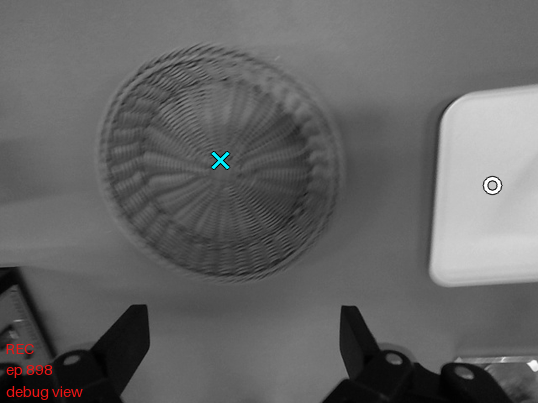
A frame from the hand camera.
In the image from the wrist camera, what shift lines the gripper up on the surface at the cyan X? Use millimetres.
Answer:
50 left, then 67 up
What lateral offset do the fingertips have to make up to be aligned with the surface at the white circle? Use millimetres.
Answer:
299 right
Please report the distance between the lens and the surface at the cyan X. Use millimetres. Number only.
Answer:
413
